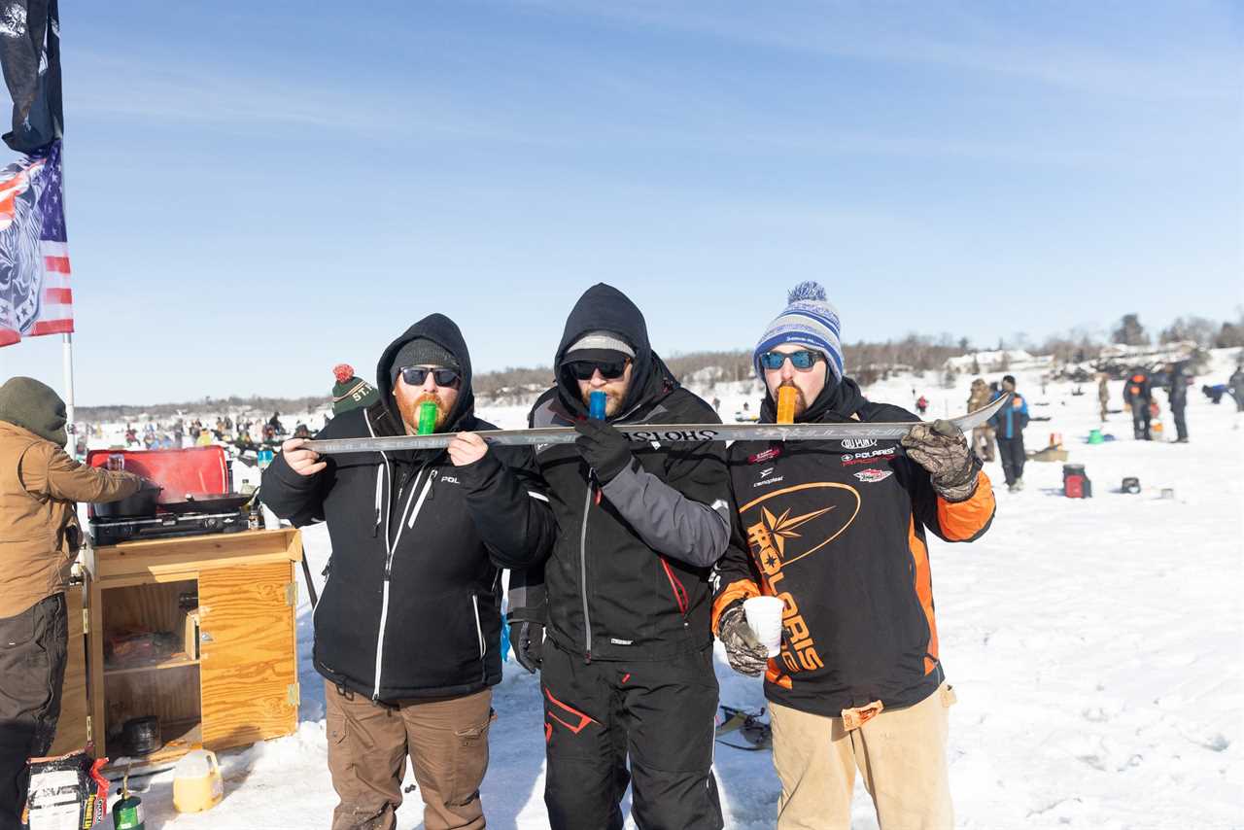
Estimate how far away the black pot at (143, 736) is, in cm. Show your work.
Edge pixels: (120, 736), (161, 736)
True size ≈ 24.7 cm
Size in the image = 161 - 120 = 41 px
Focal length ≈ 780 px
Depth = focal length × true size / size in the image = 780 × 24.7 / 41 = 469.9 cm
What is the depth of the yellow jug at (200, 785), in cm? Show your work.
Edge pixels: (196, 749), (196, 813)
True size ≈ 33.1 cm
Size in the image = 813 - 749 = 64 px
Depth = focal length × true size / size in the image = 780 × 33.1 / 64 = 403.4 cm
